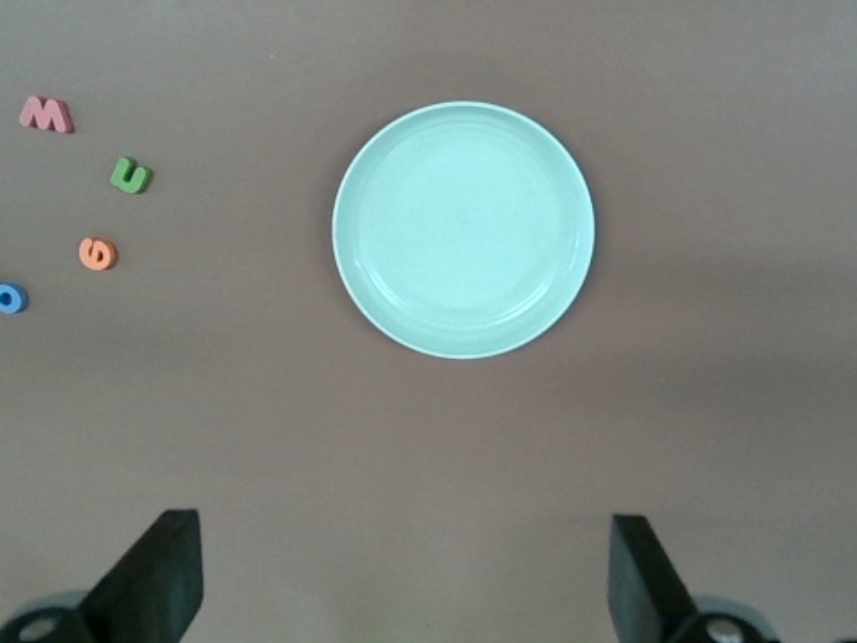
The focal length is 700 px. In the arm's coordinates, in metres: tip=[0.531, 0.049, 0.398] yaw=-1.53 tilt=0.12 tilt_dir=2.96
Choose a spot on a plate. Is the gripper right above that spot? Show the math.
Plate: pixel (463, 209)
Where the gripper would land: (453, 234)
Error right in the picture ~ 0.009 m
Error up in the picture ~ 0.020 m
Picture right, in the arm's axes = (cos(yaw), sin(yaw)) = (cos(-1.53), sin(-1.53)) = (0.041, -0.999)
Picture up, in the arm's axes = (-sin(yaw), cos(yaw)) = (0.999, 0.041)
Move = error right * picture right + error up * picture up = 0.009 * (0.041, -0.999) + 0.020 * (0.999, 0.041) = (0.020, -0.008) m
New position = tip + move = (0.531, 0.049) + (0.020, -0.008) = (0.551, 0.041) m
Length of the move = sqrt(0.020**2 + (-0.008)**2) = 0.022 m
Lined up (within 0.02 m)? 0.022 >= 0.02, so no
